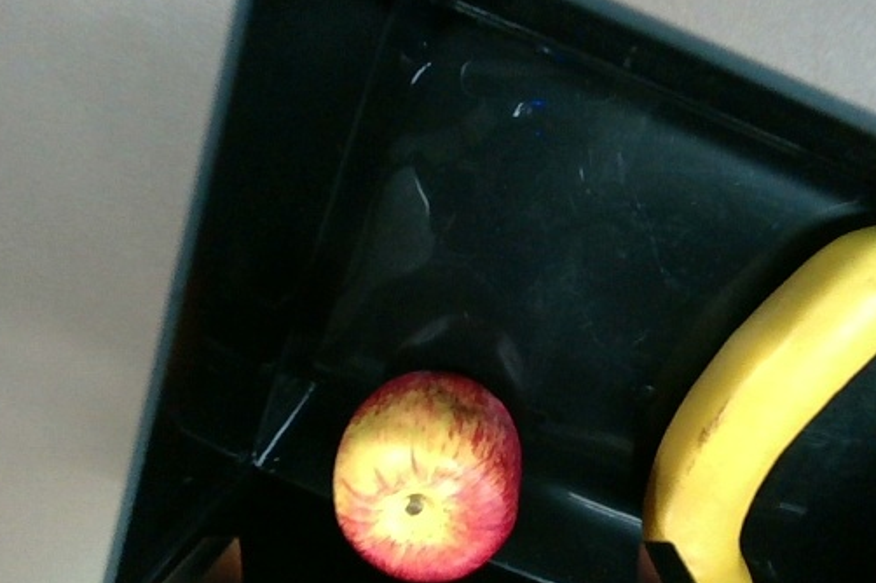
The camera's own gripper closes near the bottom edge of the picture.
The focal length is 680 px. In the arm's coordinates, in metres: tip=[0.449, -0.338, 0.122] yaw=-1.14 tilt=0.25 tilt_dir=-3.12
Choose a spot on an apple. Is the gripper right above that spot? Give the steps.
Apple: at (428, 470)
Going straight down, the gripper lands at: (476, 423)
Gap right in the picture: about -0.014 m
Gap up in the picture: about -0.010 m
Picture right, in the arm's axes = (cos(yaw), sin(yaw)) = (cos(-1.14), sin(-1.14)) = (0.418, -0.909)
Picture up, in the arm's axes = (-sin(yaw), cos(yaw)) = (0.909, 0.418)
Move = gap right * picture right + gap up * picture up = -0.014 * (0.418, -0.909) + (-0.010) * (0.909, 0.418) = (-0.015, 0.009) m
New position = tip + move = (0.449, -0.338) + (-0.015, 0.009) = (0.434, -0.329) m
Distance to move = sqrt((-0.015)^2 + 0.009^2) = 0.017 m
Lined up (within 0.02 m)? 0.017 < 0.02, so yes
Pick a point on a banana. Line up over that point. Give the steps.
Banana: at (828, 322)
Going straight down, the gripper lands at: (476, 423)
Gap right in the picture: about 0.120 m
Gap up in the picture: about 0.037 m
Picture right, in the arm's axes = (cos(yaw), sin(yaw)) = (cos(-1.14), sin(-1.14)) = (0.418, -0.909)
Picture up, in the arm's axes = (-sin(yaw), cos(yaw)) = (0.909, 0.418)
Move = gap right * picture right + gap up * picture up = 0.120 * (0.418, -0.909) + 0.037 * (0.909, 0.418) = (0.084, -0.094) m
New position = tip + move = (0.449, -0.338) + (0.084, -0.094) = (0.533, -0.432) m
Distance to move = sqrt(0.084^2 + (-0.094)^2) = 0.126 m
Lined up already (within 0.02 m)? 0.126 >= 0.02, so no
